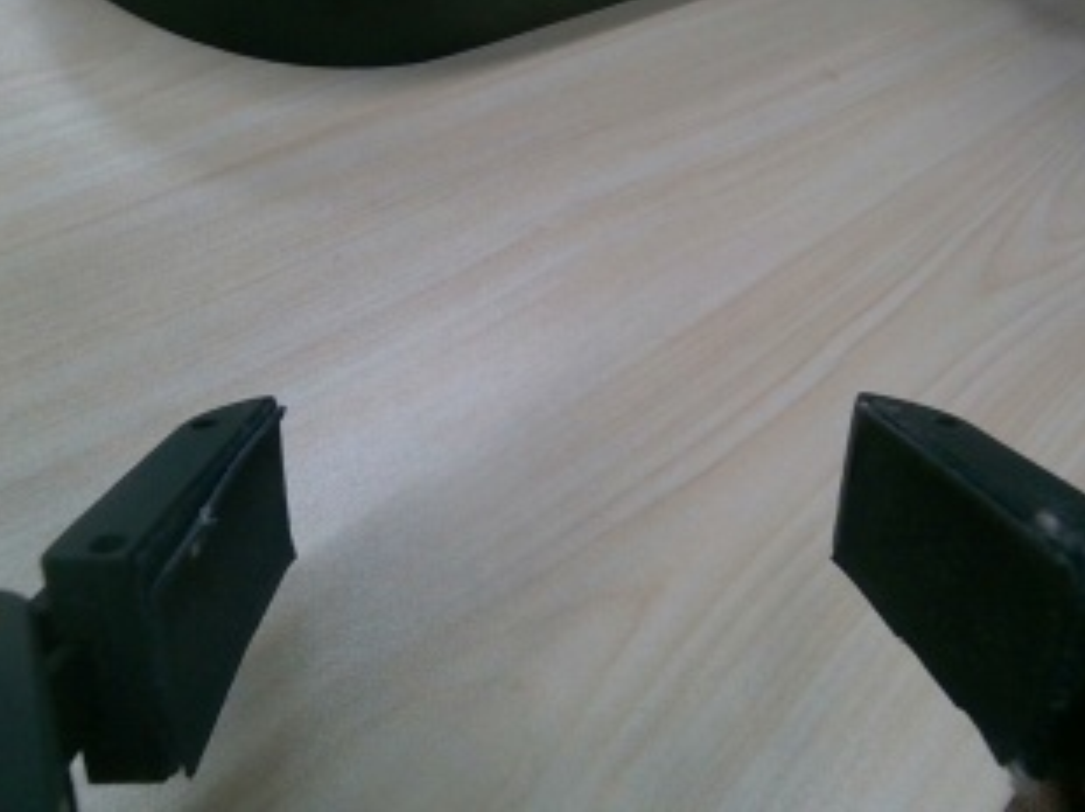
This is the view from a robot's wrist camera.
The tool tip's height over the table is three centimetres.
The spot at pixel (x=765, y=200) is zero centimetres above the table.
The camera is thirteen centimetres above the table.
